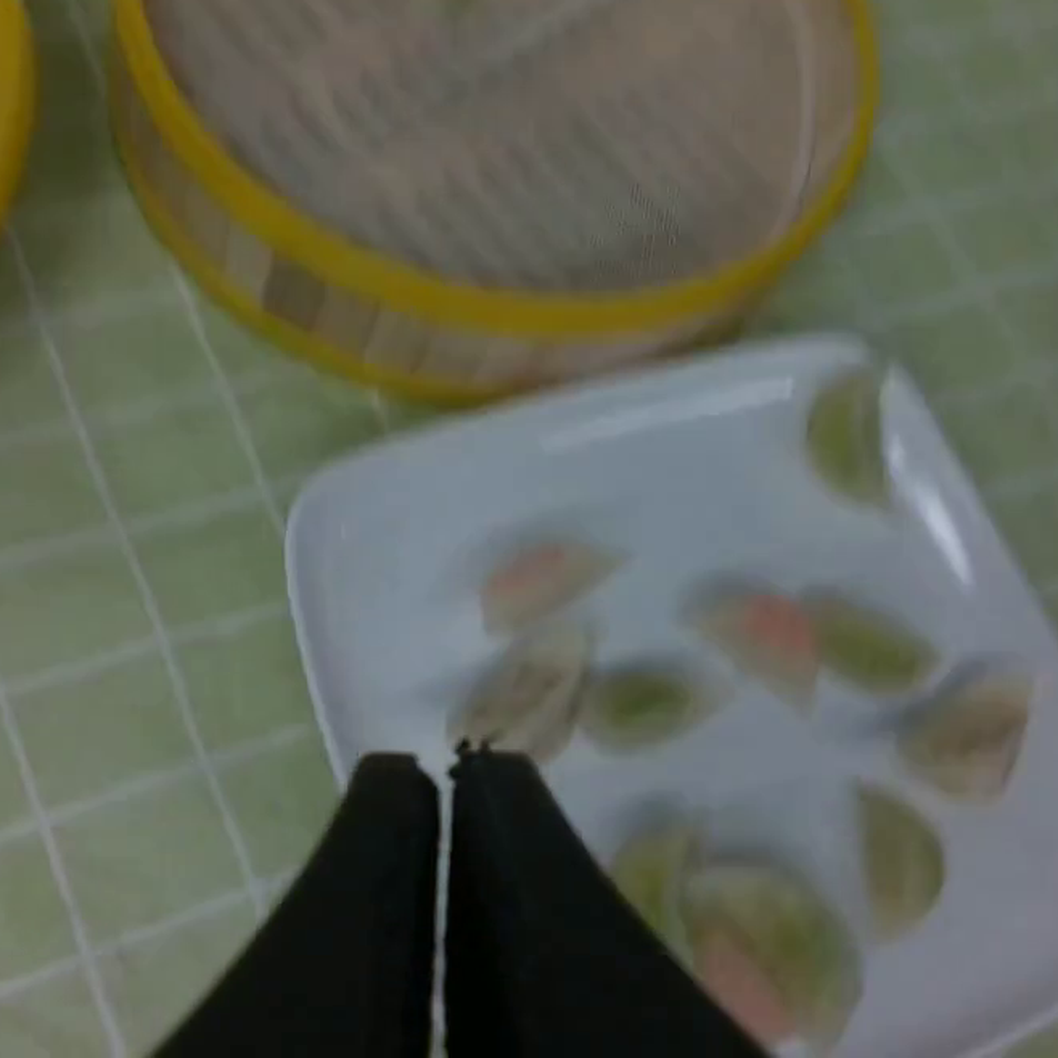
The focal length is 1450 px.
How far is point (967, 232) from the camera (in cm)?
54.3
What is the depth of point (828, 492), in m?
0.48
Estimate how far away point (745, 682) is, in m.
0.45
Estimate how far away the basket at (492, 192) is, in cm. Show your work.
Actual span ≈ 23.2 cm
Opposite edges: (121, 151), (864, 151)
Span in the image = 864 - 121 = 743 px
Distance from the camera = focal length × actual span / span in the image = 1450 × 23.2 / 743 = 45.3 cm
